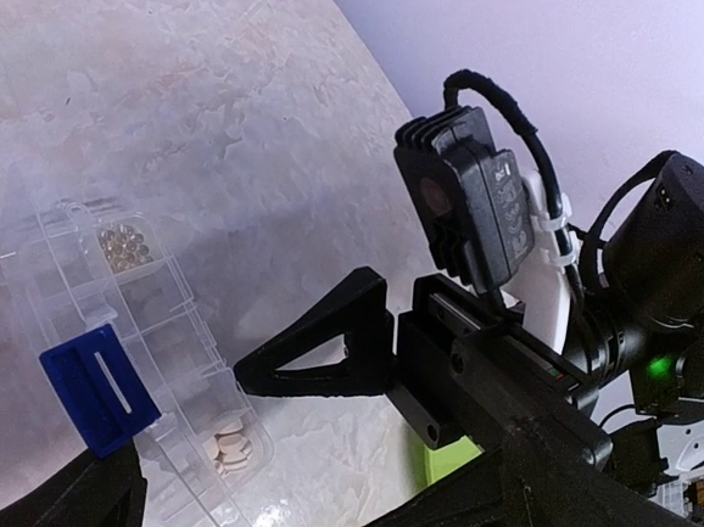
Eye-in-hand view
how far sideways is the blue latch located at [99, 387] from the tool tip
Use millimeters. left: 46 mm
